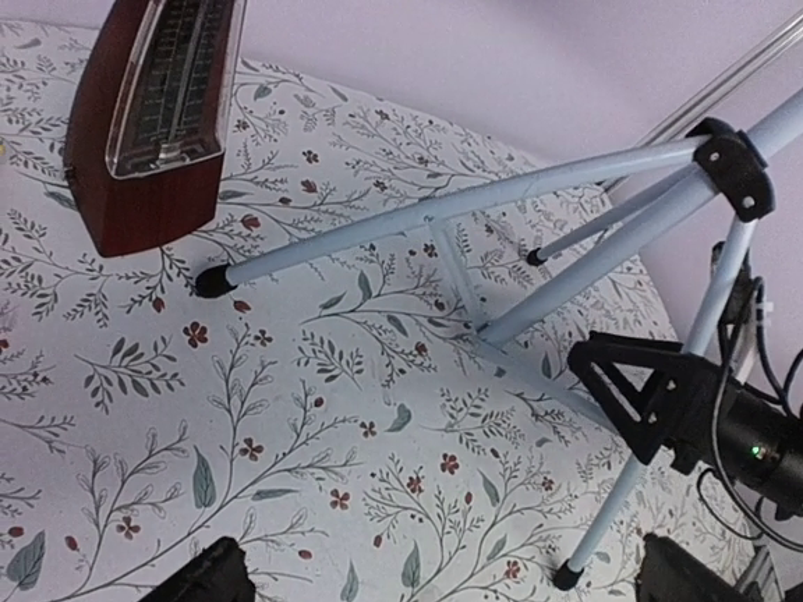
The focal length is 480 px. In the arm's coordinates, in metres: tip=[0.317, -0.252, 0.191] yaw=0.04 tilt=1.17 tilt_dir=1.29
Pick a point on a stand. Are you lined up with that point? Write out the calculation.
Stand: pixel (729, 156)
Where the gripper would land if lowered vertically: (239, 585)
Offset right in the picture ~ 0.130 m
Offset up in the picture ~ 0.184 m
Picture right, in the arm's axes = (cos(yaw), sin(yaw)) = (cos(0.04), sin(0.04)) = (0.999, 0.040)
Picture up, in the arm's axes = (-sin(yaw), cos(yaw)) = (-0.040, 0.999)
Move = offset right * picture right + offset up * picture up = 0.130 * (0.999, 0.040) + 0.184 * (-0.040, 0.999) = (0.123, 0.189) m
New position = tip + move = (0.317, -0.252) + (0.123, 0.189) = (0.440, -0.063) m
Length of the move = sqrt(0.123**2 + 0.189**2) = 0.225 m
Lined up (within 0.02 m)? 0.225 >= 0.02, so no
